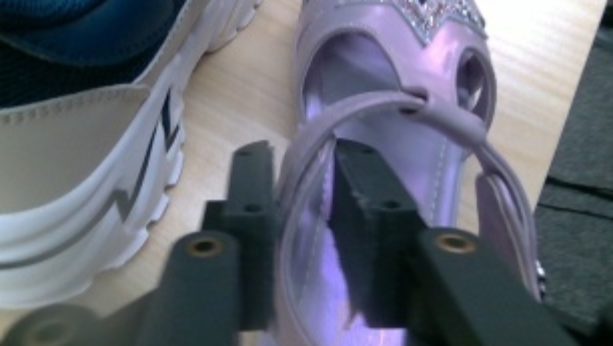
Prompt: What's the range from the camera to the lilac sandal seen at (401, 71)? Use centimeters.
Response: About 10.4 centimeters.

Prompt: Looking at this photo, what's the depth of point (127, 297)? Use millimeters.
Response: That's 132 millimeters.

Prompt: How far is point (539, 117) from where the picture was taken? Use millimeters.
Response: I'd say 189 millimeters.

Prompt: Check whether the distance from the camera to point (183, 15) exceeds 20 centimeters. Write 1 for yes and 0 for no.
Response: 0

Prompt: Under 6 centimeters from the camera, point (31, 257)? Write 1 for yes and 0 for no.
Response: 0

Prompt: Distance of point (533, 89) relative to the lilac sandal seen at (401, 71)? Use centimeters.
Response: ~11.7 centimeters

